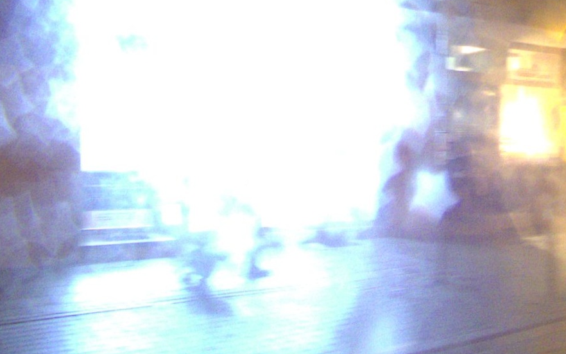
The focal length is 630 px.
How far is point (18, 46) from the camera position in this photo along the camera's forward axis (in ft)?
21.9

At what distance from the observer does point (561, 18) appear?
31.1 ft

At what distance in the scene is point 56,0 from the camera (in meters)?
6.85

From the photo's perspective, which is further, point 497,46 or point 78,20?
point 497,46

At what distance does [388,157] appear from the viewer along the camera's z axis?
9277 millimetres

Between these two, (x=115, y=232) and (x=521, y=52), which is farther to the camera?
(x=521, y=52)

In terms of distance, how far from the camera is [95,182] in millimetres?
8029

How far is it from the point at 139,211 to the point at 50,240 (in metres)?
1.60

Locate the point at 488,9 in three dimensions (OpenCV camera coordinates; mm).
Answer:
(2874, -2239, 8670)

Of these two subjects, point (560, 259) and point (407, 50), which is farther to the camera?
point (407, 50)

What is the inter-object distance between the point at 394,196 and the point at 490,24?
287cm

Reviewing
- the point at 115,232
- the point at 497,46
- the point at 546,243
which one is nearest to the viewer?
the point at 546,243

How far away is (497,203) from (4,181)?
751cm

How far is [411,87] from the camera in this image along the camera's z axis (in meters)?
9.40

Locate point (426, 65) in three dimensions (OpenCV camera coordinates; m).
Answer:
(2.19, -1.64, 9.54)

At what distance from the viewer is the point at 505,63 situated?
10.4m

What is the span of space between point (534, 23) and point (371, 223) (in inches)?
150

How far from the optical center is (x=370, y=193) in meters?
9.47

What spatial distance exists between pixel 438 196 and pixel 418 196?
10.4 ft

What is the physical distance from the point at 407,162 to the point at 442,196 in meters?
2.96

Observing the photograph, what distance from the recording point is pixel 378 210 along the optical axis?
9.39 m

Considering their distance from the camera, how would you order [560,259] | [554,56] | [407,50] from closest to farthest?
1. [560,259]
2. [407,50]
3. [554,56]

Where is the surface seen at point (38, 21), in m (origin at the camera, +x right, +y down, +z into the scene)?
(-2.65, -1.63, 6.79)
